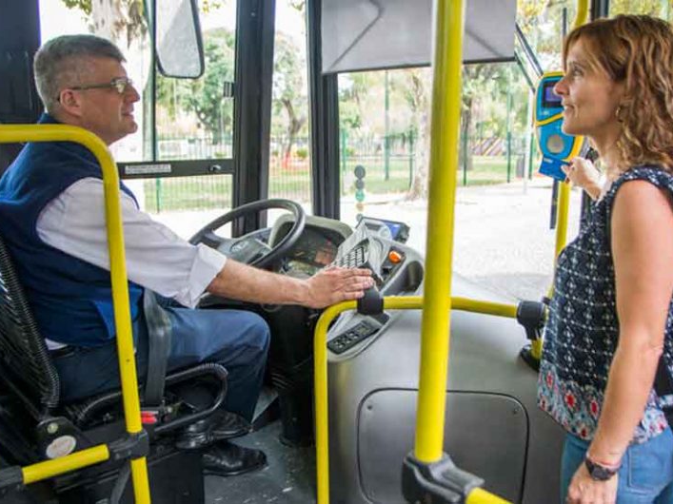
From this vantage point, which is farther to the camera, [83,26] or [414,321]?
[83,26]

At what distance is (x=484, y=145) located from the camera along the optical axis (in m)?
2.30

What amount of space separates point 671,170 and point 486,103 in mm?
1315

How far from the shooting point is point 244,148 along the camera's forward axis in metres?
2.74

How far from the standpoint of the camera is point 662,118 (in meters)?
0.96

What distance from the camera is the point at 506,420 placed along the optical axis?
1.55 metres

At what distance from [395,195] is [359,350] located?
1.25 m

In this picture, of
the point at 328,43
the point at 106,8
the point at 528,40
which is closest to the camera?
the point at 528,40

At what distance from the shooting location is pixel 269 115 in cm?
276

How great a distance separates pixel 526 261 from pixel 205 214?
1.29 m

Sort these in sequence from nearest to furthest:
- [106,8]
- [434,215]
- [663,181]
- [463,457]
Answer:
[434,215] < [663,181] < [463,457] < [106,8]

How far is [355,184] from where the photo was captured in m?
2.92

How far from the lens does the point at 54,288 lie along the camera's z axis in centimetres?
148

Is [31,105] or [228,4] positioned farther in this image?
[228,4]

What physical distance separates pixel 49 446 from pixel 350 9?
1911 millimetres

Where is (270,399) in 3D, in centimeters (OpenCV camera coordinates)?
(-24, 54, 237)

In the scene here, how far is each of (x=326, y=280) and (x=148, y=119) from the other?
122 cm

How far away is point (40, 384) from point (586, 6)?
1395 millimetres

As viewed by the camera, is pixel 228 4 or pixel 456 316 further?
pixel 228 4

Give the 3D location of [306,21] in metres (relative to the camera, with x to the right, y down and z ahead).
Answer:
(-0.13, -0.98, 2.75)

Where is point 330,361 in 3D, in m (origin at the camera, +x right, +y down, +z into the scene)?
(-0.01, 0.28, 1.68)

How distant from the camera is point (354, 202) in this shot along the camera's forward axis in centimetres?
299

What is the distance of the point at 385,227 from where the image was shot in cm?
214
